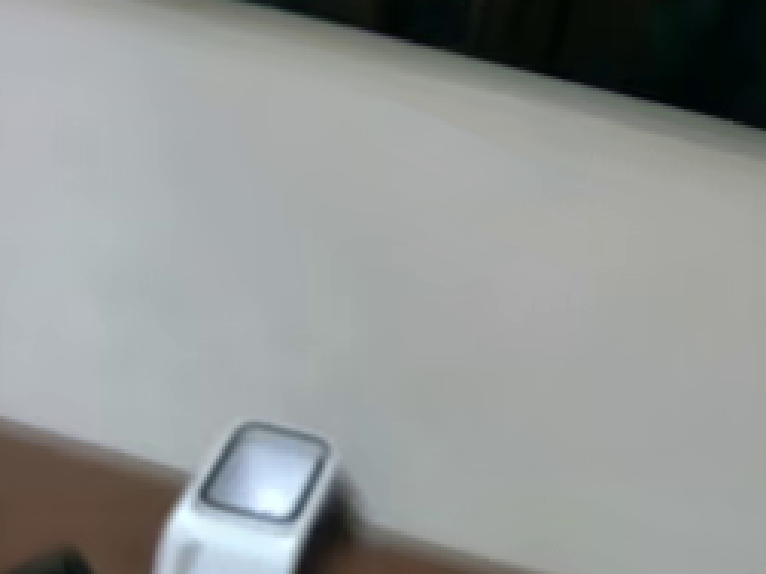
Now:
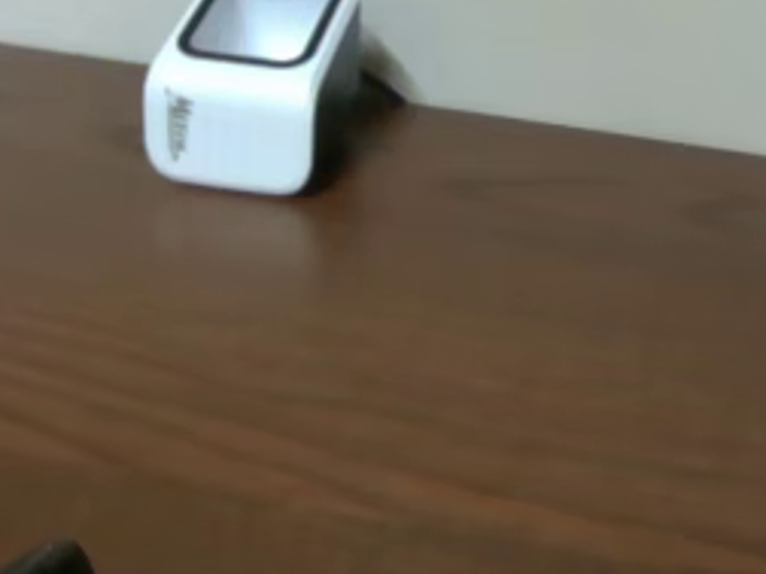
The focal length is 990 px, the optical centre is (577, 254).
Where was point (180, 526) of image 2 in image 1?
out of view
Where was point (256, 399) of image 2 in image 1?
out of view
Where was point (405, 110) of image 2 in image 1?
[358, 529]
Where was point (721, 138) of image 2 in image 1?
out of view
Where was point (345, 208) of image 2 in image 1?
out of view
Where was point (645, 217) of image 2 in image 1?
out of view
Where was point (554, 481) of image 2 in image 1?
out of view
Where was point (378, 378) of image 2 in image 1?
out of view
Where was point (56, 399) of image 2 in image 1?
out of view
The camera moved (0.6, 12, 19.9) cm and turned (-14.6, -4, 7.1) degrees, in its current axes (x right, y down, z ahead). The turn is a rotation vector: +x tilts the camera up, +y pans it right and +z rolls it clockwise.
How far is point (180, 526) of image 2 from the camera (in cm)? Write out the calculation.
Match in image 1: out of view, so can't triangulate
Depth by eye ≈ 31.5 cm
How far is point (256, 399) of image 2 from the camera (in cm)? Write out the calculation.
Match in image 1: out of view, so can't triangulate
Depth by eye ≈ 37.0 cm
